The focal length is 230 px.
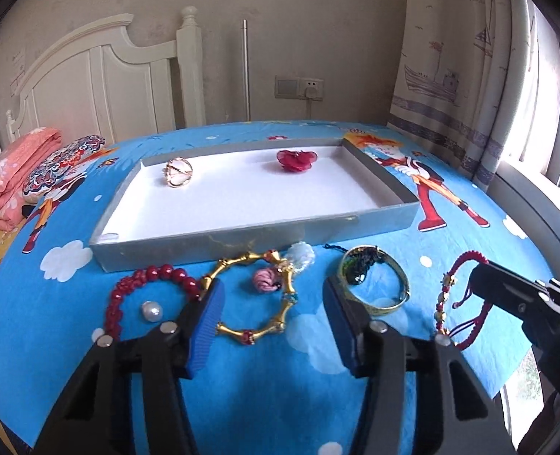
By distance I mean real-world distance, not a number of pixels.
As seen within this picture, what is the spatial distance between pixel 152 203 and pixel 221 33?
73.6cm

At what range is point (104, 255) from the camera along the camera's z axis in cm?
13.7

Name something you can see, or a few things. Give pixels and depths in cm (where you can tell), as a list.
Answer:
- bed (460, 250)
- gold bamboo-link bracelet (264, 302)
- shallow grey tray (260, 239): 16.3 cm
- gold bangle (377, 279)
- gold ring (178, 172)
- red cord bracelet (456, 298)

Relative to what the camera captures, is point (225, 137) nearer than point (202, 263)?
No

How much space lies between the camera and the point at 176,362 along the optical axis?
62mm

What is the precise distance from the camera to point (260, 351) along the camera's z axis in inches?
4.59

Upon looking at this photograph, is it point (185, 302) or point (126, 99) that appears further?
point (126, 99)

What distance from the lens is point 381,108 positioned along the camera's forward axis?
2.401 ft

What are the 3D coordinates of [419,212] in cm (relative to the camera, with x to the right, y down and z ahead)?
(16.0, -1.8, 22.8)

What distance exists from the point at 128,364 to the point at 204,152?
263mm

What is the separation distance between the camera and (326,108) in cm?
74.8

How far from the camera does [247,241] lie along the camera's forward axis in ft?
0.529

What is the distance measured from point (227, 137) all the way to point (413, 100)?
0.486m

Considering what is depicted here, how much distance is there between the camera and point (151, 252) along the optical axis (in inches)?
5.74

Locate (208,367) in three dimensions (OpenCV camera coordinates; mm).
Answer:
(-39, 79, 107)

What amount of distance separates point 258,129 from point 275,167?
0.647 ft

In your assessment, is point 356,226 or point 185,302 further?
point 356,226

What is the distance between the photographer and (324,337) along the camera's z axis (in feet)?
0.408
